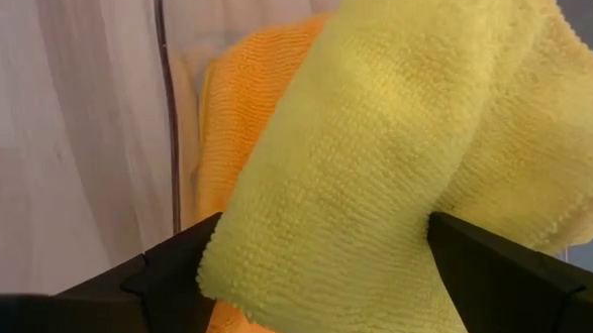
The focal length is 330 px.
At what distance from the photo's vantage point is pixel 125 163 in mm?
174

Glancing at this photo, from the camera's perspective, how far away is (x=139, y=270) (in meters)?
0.066

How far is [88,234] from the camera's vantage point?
169 millimetres

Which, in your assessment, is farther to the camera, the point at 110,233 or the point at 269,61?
the point at 110,233

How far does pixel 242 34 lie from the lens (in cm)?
19.1

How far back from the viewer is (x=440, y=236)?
0.099 m

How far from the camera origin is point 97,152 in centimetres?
17.1

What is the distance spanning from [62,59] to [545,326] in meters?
0.214

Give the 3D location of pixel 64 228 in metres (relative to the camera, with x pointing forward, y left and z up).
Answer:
(0.167, 0.117, -0.031)

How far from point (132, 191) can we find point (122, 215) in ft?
0.045

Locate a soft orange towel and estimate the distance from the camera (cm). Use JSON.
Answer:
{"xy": [240, 116], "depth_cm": 14.4}

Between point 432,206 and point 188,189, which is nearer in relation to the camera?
point 432,206

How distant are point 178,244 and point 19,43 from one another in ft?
0.511

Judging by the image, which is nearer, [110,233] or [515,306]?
[515,306]

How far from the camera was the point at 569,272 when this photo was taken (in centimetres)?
6.5

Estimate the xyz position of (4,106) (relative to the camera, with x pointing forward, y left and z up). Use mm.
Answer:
(160, 140, 29)

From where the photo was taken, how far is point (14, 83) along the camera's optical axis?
16.1 centimetres

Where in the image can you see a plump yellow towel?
(389, 157)
